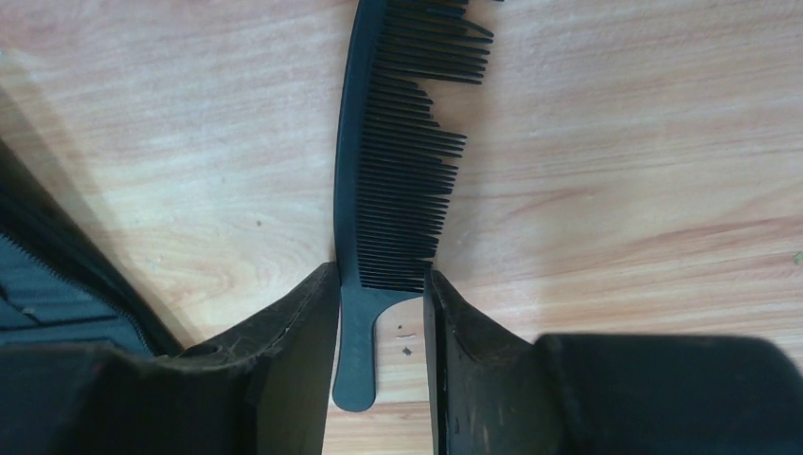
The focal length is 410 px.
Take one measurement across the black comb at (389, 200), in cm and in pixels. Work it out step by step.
Actual size ≈ 3.6 cm
Edges: (335, 189), (445, 213)
Apparent size = √((445 - 335)² + (213 - 189)²) = 113 px
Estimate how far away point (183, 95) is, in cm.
11.5
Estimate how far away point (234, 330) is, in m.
0.09
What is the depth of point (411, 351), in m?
0.18
